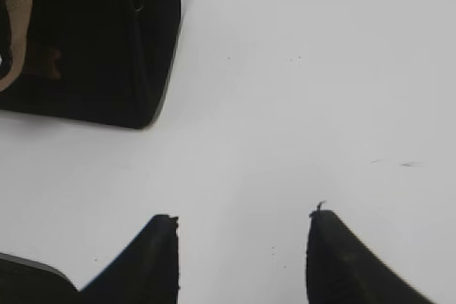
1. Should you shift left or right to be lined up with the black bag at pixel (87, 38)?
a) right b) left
b
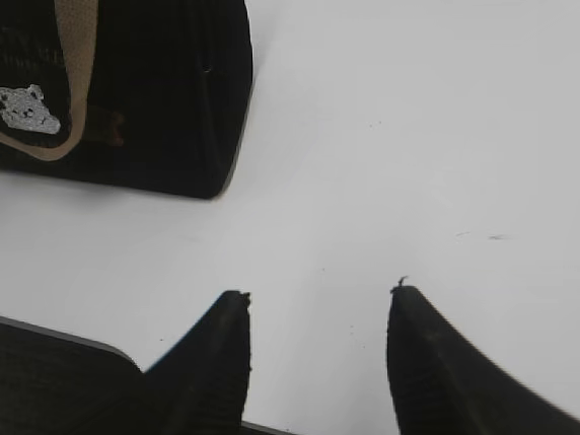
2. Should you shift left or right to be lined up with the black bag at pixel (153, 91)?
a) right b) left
b
